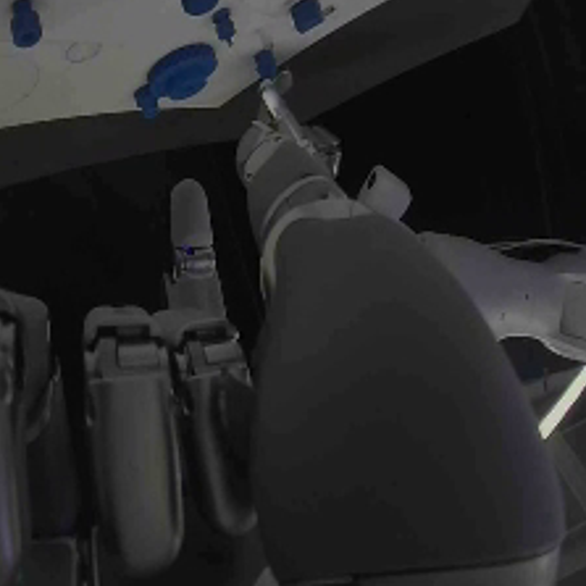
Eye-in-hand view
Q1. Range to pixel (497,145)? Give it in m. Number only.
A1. 1.183

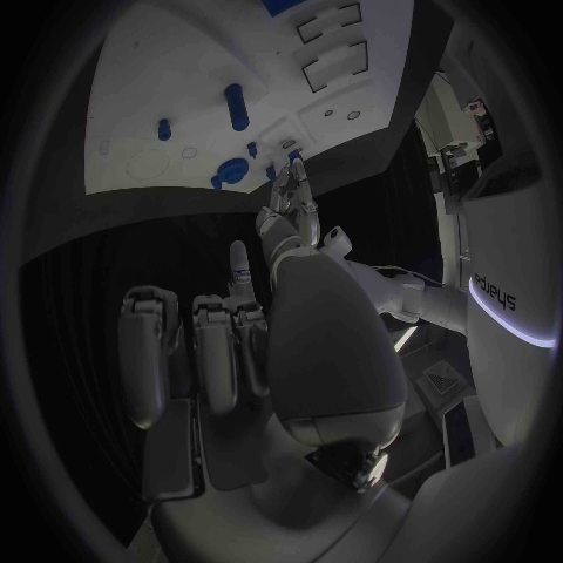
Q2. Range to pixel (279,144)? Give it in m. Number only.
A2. 0.236

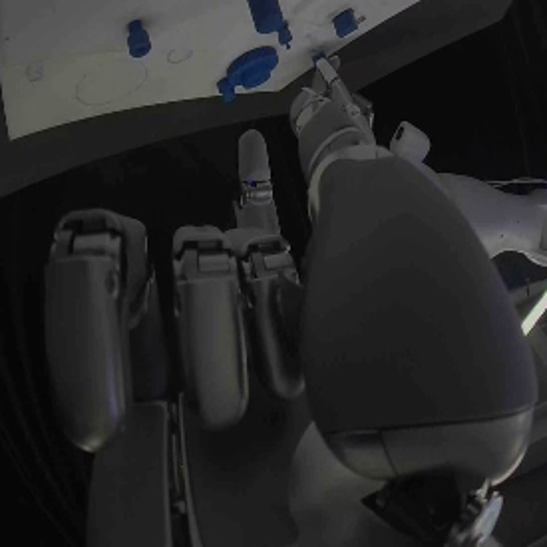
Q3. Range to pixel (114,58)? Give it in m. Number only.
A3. 0.152

